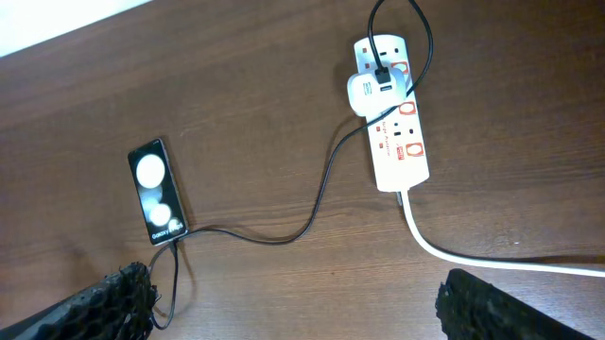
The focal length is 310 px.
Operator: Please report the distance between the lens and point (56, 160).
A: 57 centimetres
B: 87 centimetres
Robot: A: 57 centimetres
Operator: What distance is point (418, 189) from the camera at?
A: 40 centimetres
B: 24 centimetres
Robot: A: 40 centimetres
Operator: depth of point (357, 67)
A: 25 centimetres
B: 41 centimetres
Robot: B: 41 centimetres
